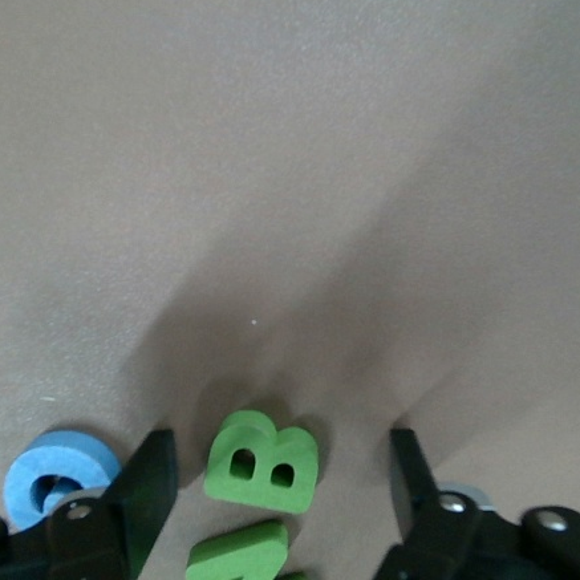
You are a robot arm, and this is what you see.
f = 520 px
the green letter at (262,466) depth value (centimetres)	14.7
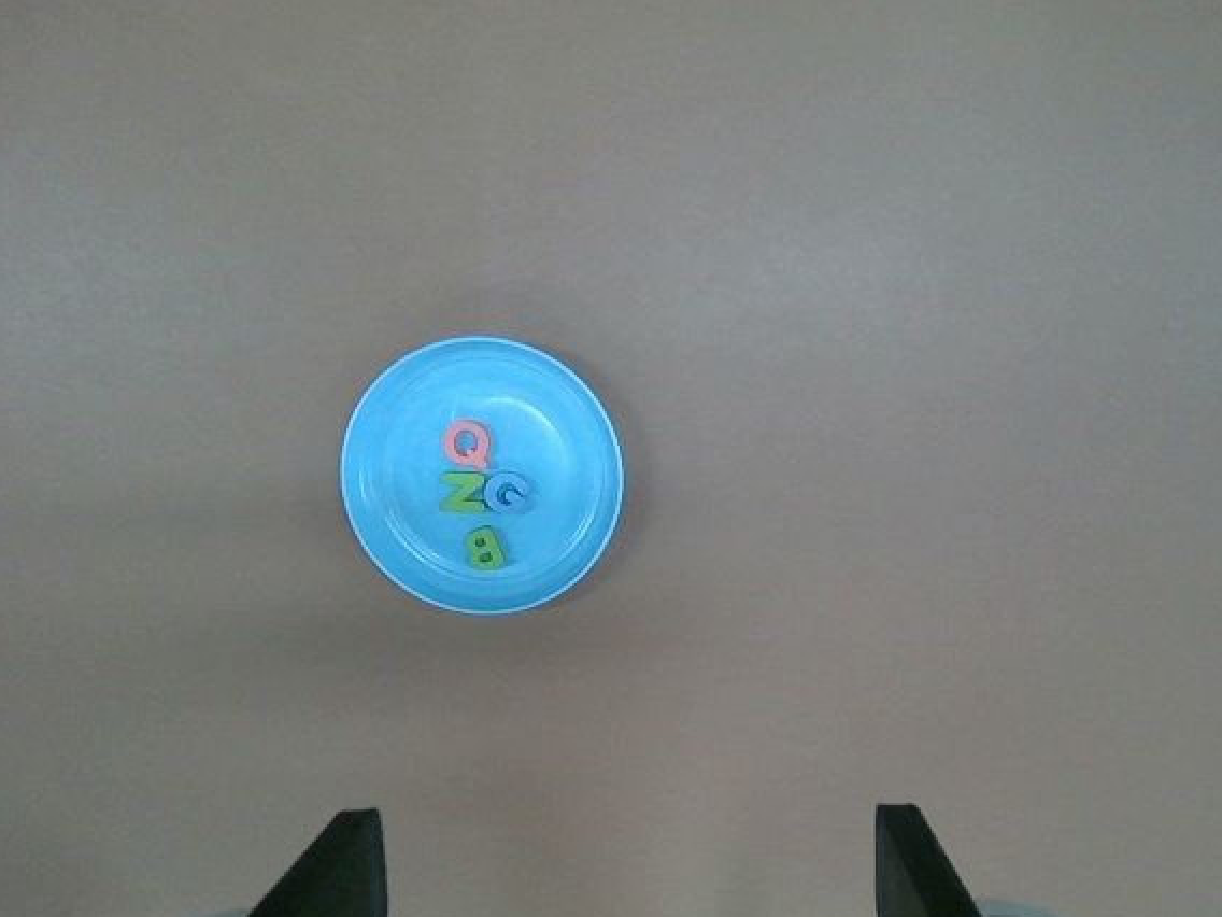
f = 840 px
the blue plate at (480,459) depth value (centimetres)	60.0
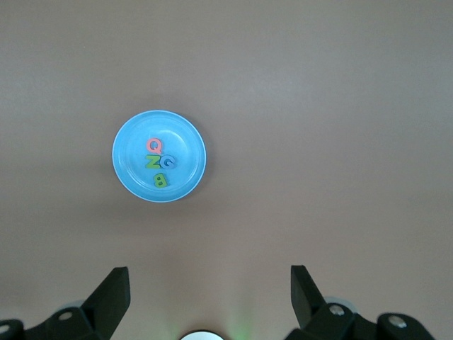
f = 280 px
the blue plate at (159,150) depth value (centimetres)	59.3
